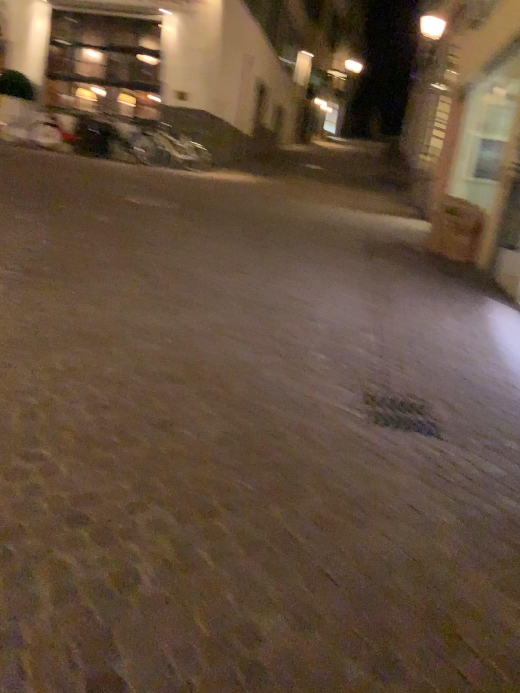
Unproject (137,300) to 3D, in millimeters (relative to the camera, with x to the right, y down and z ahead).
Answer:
(-888, -336, 4310)

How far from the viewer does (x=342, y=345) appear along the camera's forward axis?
4195 millimetres

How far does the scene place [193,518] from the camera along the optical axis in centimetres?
205

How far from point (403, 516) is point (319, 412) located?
916 mm

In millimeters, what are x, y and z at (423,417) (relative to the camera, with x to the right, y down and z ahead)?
(896, 391, 3275)

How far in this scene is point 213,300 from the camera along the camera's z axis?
4.64 m

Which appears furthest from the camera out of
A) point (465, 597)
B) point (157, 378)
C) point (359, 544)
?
point (157, 378)

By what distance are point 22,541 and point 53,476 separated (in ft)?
1.21

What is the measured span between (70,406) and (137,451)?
0.48 metres

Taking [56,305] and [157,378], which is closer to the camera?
[157,378]

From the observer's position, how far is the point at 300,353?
3896 mm

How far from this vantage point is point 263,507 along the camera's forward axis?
218cm

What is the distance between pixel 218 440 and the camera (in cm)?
263

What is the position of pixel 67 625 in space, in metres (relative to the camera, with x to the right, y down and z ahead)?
(-0.49, 0.72, 1.54)

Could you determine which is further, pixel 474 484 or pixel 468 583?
pixel 474 484

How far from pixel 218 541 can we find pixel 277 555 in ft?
0.64

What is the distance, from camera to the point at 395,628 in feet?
5.63

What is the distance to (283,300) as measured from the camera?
4967 millimetres

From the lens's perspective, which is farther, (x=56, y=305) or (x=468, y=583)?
(x=56, y=305)

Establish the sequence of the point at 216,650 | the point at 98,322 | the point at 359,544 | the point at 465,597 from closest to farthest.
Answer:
the point at 216,650, the point at 465,597, the point at 359,544, the point at 98,322

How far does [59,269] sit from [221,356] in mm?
1827

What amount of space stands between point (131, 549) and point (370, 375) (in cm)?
222

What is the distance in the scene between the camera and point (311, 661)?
5.11 feet
